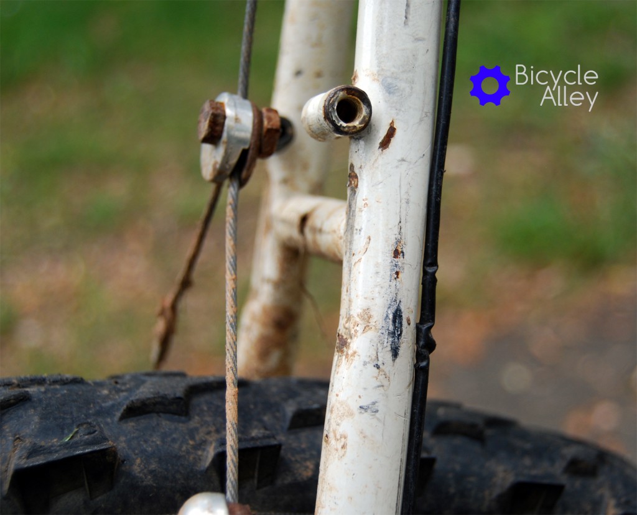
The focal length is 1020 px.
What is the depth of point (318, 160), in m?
0.238
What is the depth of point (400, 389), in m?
0.165
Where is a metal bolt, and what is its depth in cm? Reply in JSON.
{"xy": [211, 121], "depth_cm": 19.1}
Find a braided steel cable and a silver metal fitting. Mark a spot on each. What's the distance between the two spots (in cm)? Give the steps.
Braided steel cable: at (231, 341), depth ≈ 17.5 cm
Silver metal fitting: at (228, 139), depth ≈ 19.2 cm
Difference across the image ≈ 3.7 cm
Depth difference = 19.2 − 17.5 = 1.7 cm
Distance = √(difference across the image² + depth difference²) = √(3.7² + 1.7²) = 4.1 cm
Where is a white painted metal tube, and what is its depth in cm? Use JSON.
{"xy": [311, 224], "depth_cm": 20.9}
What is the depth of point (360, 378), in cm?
16.3
